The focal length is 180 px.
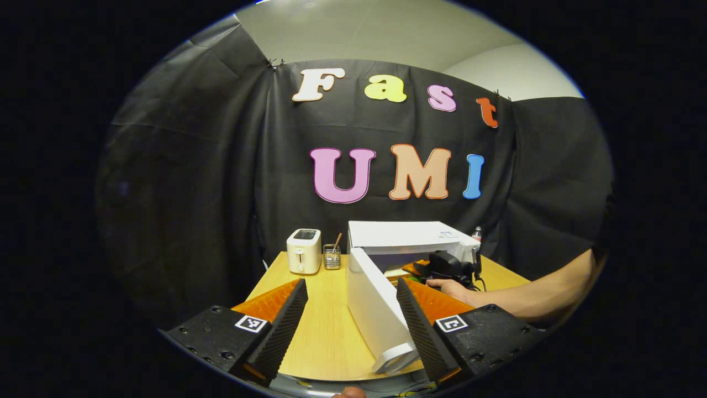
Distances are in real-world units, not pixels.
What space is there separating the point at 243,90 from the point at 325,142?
0.536m

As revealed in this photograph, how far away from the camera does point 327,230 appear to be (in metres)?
0.857

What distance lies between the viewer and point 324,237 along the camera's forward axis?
33.85 inches

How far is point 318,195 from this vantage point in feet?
2.728

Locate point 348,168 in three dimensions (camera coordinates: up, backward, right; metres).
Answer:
(0.181, -0.824, -0.025)

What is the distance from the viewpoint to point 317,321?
373 mm

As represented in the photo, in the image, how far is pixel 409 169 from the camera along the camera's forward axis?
0.831m

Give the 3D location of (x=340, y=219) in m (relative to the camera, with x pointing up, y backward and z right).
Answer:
(-0.092, -0.853, -0.065)

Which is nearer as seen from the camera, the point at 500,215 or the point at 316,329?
the point at 316,329

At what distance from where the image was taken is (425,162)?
0.841 metres

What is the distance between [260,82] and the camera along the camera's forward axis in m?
0.642

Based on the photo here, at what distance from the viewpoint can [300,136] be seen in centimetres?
78.3

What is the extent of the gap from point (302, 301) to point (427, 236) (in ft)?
1.476

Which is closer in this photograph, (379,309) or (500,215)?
(379,309)

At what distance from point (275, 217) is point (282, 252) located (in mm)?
202

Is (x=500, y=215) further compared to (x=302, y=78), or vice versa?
(x=500, y=215)

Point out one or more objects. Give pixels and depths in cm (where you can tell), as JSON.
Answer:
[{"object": "wooden table", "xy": [326, 331], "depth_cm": 33.2}, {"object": "white toaster", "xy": [304, 251], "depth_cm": 60.8}, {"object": "forearm", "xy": [541, 290]}, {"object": "white microwave", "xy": [409, 239], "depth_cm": 47.5}, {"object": "small bottle", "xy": [477, 232], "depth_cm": 74.8}]

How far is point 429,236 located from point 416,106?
788 millimetres
